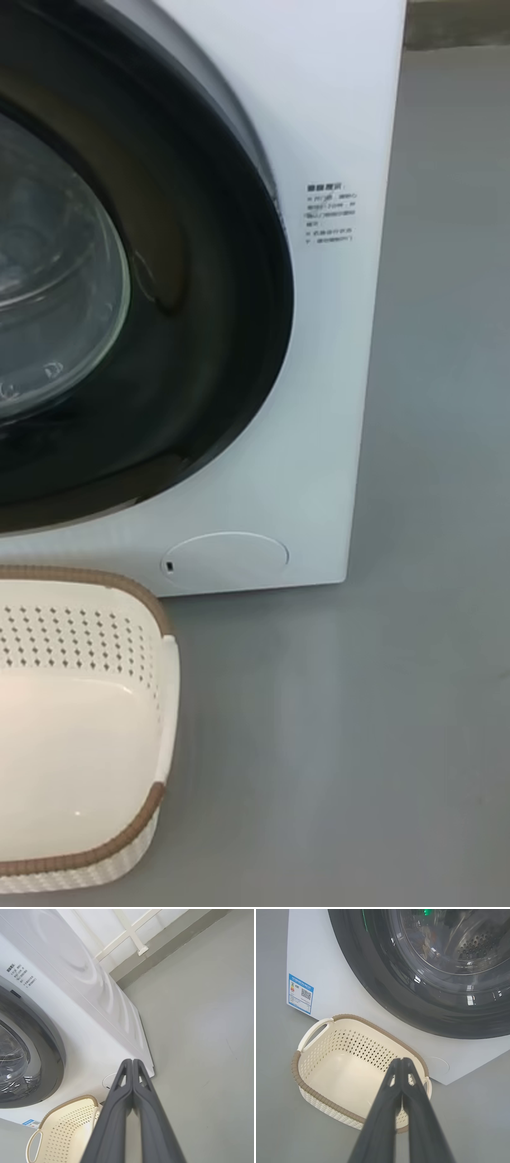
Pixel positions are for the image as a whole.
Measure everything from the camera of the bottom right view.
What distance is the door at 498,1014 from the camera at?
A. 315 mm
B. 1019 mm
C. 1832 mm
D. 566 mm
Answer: A.
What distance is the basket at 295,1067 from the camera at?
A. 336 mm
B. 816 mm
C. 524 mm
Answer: A.
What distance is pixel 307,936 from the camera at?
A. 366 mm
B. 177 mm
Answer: A.
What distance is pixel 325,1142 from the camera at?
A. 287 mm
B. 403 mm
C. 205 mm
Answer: B.
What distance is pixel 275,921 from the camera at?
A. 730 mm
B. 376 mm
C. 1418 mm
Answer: A.
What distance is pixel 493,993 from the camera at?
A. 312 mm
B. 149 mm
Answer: A.
